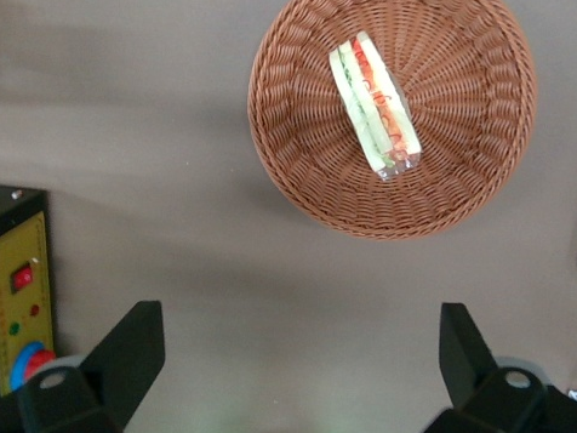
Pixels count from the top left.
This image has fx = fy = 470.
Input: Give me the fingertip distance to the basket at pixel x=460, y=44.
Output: 40.7 centimetres
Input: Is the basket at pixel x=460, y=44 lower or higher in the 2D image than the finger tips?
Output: higher
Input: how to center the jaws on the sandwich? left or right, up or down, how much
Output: right: 4.6 centimetres and up: 5.7 centimetres
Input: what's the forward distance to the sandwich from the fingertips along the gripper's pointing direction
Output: 29.2 centimetres
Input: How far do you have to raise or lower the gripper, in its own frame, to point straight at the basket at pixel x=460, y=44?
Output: up: 11.7 centimetres
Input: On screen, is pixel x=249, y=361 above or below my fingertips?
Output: below
